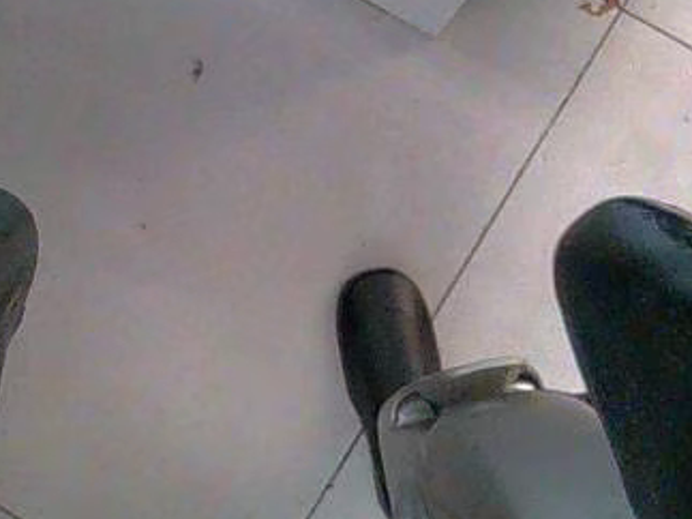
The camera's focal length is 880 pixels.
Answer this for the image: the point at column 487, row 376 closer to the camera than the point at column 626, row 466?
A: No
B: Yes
A: No
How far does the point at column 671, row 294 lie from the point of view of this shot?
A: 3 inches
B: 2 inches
A: 3 inches
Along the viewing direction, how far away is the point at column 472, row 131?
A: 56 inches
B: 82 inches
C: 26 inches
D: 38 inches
C: 26 inches
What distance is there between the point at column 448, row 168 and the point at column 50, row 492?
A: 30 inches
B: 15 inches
B: 15 inches
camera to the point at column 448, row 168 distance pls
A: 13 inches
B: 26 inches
B: 26 inches
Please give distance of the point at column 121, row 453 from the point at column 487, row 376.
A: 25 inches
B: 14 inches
B: 14 inches
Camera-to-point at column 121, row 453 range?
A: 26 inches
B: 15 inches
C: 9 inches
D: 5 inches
A: 26 inches
